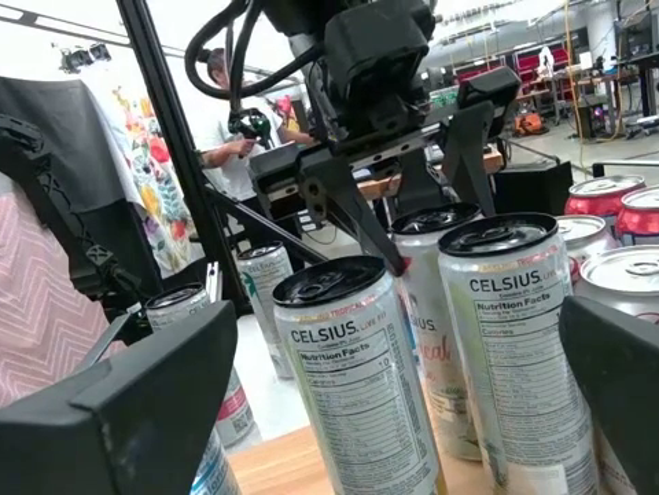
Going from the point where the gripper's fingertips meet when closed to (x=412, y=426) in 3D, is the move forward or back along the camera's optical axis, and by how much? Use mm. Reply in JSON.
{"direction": "forward", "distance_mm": 84}

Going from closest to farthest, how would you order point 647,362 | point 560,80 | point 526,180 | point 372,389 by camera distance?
point 647,362, point 372,389, point 526,180, point 560,80

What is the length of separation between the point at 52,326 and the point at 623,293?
0.908 metres

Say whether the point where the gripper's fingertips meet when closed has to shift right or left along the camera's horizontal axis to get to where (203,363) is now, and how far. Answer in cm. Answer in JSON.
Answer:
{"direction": "left", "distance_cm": 4.3}

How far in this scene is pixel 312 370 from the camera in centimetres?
18.5

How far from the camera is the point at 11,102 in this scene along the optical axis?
97.0cm

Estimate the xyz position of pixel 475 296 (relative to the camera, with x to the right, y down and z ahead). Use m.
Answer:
(0.064, 0.021, 0.189)

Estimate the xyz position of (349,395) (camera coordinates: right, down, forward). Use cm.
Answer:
(0.8, 6.1, 18.4)

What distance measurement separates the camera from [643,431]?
0.076m

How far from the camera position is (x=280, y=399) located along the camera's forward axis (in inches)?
19.85

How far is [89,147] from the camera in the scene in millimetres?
1093

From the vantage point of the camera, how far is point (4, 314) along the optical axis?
2.495 ft

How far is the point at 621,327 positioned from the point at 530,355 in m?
0.116

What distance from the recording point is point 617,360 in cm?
8.2

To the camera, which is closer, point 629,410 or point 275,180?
point 629,410

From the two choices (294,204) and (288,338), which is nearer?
(288,338)

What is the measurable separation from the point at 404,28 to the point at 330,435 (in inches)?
8.03

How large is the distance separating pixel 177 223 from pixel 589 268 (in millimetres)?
1180

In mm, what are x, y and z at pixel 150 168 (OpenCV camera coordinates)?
(-463, -206, 1185)

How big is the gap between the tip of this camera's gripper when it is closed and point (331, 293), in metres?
0.078

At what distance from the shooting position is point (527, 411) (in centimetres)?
19.4

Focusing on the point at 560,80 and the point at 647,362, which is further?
the point at 560,80

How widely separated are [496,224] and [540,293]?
4.3cm

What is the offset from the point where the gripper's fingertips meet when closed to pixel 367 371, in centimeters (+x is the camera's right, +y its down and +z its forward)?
(-0.2, 3.4, 7.4)

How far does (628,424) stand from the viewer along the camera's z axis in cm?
8.0

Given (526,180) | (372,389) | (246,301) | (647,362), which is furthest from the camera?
(526,180)

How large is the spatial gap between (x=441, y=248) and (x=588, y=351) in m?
0.115
